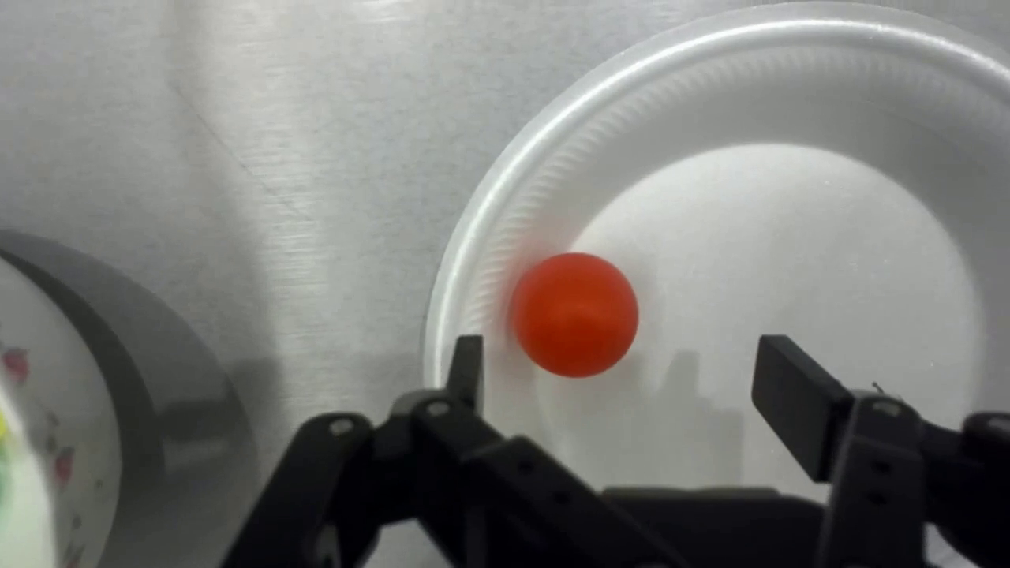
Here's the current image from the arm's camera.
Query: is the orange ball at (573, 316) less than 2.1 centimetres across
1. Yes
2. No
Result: 2
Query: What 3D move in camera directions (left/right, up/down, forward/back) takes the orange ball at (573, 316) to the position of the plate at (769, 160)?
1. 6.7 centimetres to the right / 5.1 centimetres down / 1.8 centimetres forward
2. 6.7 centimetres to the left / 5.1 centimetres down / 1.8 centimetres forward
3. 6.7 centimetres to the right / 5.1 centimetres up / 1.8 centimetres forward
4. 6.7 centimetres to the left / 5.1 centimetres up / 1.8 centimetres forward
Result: 3
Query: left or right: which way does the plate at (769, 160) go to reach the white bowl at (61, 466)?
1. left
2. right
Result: 1
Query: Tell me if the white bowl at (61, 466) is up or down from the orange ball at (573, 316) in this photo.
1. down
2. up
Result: 1
